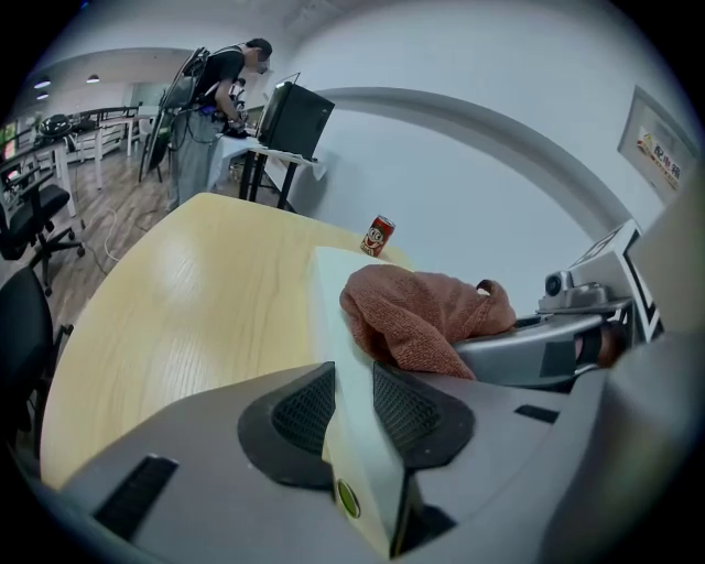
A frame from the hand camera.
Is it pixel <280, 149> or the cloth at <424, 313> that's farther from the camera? pixel <280, 149>
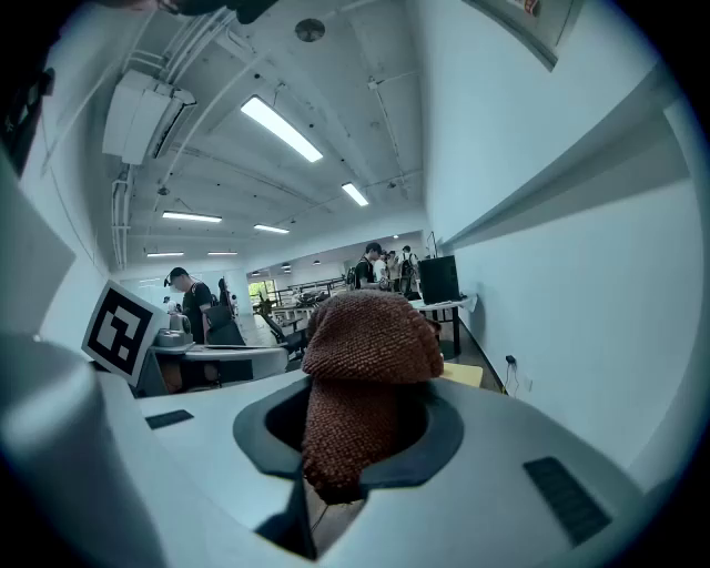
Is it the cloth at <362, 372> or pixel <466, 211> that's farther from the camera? pixel <466, 211>
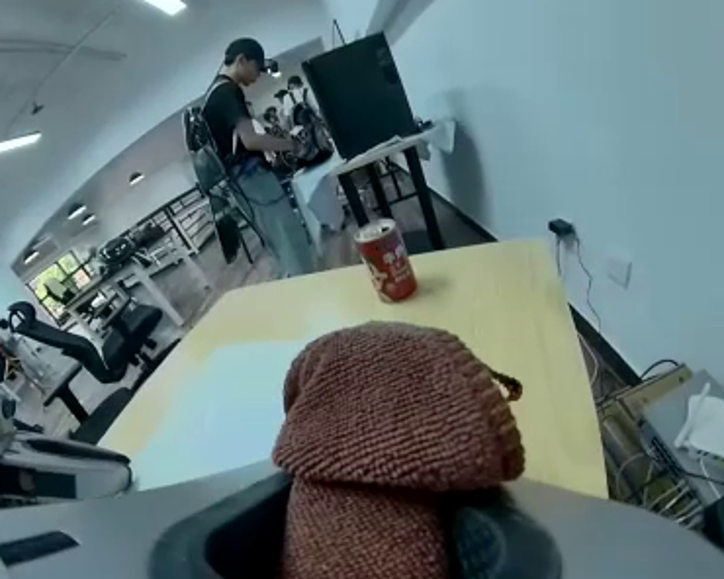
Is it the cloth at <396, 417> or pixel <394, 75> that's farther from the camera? pixel <394, 75>
